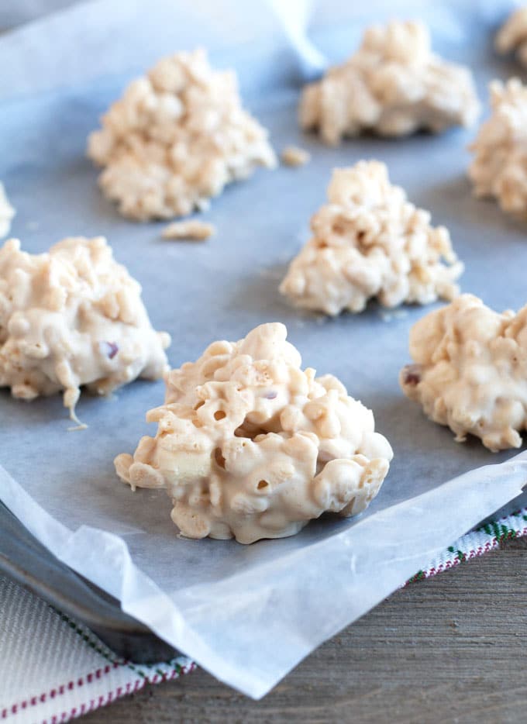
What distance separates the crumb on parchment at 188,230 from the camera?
Depth: 16.9 inches.
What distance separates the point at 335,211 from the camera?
Depth: 15.8 inches.
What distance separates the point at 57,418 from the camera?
Depth: 14.3 inches.
